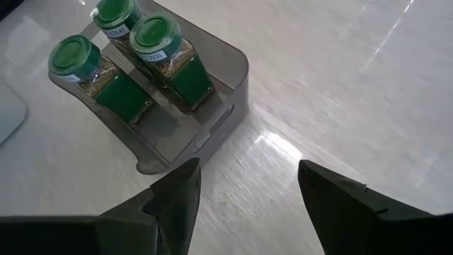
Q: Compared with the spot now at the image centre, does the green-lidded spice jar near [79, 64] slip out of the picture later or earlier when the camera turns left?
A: later
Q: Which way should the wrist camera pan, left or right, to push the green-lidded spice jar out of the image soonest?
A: right
